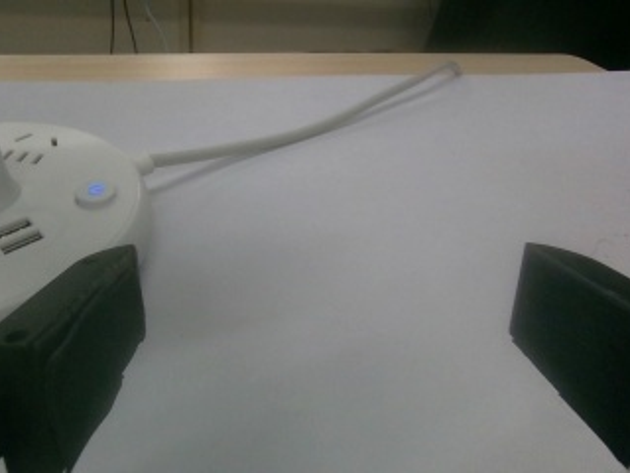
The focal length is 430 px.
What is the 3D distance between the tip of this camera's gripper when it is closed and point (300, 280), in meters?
0.08

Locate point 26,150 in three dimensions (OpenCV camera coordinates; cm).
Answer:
(-12.5, -3.7, 17.6)

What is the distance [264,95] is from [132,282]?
0.26 meters

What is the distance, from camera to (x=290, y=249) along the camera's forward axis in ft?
0.67

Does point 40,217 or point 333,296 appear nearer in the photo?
point 40,217

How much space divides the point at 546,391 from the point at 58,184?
211 mm

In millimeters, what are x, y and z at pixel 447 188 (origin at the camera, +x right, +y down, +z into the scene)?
(80, -29, 266)

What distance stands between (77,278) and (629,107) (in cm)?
50.1

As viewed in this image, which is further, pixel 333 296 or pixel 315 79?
pixel 315 79

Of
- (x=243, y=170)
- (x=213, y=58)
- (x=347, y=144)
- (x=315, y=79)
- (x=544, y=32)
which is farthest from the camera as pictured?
(x=544, y=32)

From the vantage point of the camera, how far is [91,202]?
0.519ft

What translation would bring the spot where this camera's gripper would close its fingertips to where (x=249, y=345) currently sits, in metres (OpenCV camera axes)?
(-0.027, 0.034, 0.049)

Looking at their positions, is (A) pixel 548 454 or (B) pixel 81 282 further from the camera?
(A) pixel 548 454

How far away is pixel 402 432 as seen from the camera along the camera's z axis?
0.15m

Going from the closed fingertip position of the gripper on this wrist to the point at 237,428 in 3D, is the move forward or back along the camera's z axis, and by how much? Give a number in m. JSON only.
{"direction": "forward", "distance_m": 0.026}

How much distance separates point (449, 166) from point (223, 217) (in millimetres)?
156

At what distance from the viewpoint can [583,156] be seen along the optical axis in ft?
1.08

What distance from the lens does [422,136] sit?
307 millimetres

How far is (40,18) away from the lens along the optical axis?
3.601 feet

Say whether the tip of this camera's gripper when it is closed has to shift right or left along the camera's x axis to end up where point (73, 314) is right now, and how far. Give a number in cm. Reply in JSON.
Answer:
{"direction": "left", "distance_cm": 3.8}

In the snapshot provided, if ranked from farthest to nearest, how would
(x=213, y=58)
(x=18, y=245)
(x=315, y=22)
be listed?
(x=315, y=22) > (x=213, y=58) > (x=18, y=245)

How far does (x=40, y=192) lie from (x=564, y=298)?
17.4 cm

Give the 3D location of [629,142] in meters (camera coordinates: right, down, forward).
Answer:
(0.253, -0.076, 0.362)

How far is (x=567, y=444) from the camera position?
0.16 m

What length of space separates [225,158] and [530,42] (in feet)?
3.94

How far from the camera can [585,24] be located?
3.345 feet

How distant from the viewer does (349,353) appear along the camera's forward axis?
16.9 centimetres
